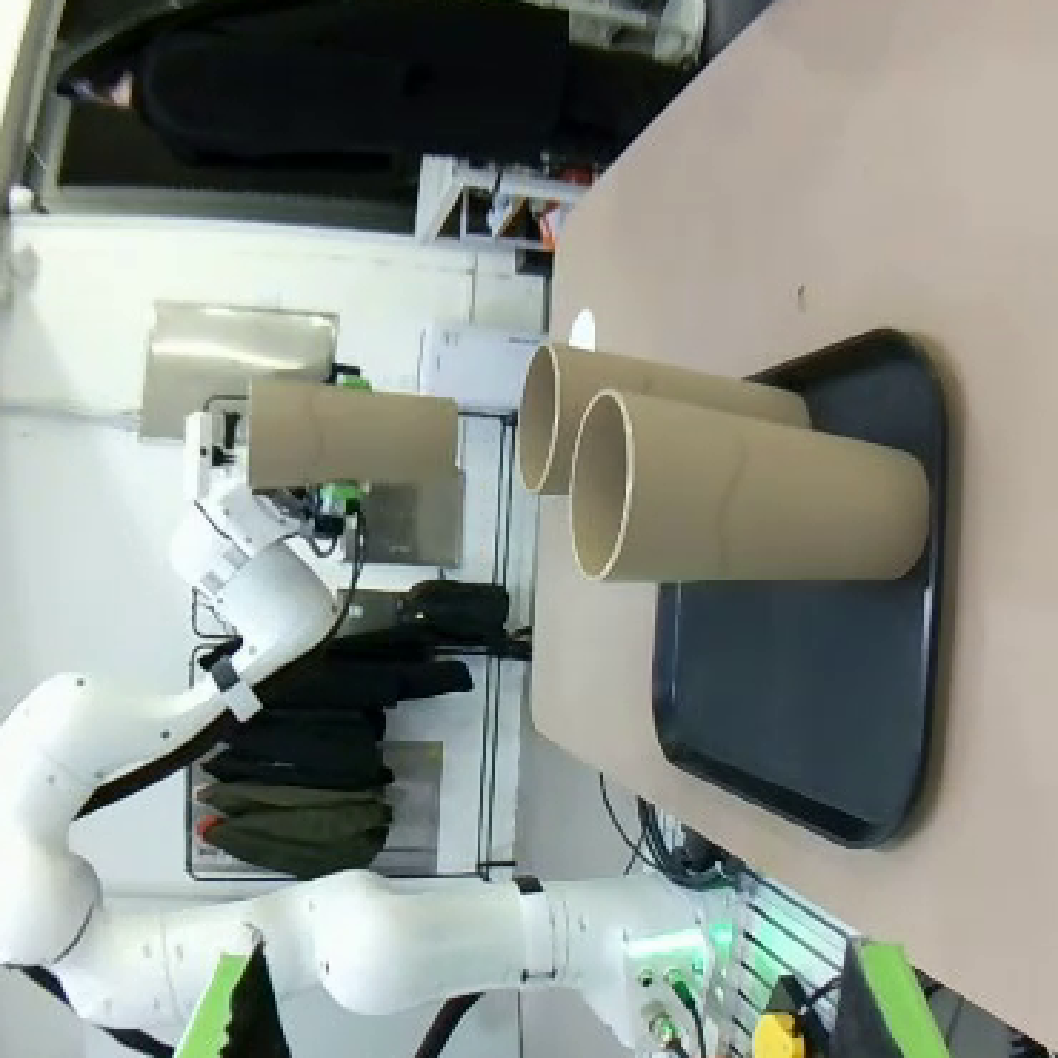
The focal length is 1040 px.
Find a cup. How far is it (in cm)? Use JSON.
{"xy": [687, 493], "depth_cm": 42.0}
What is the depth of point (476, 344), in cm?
411.6
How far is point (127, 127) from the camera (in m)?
3.651
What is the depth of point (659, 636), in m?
0.771
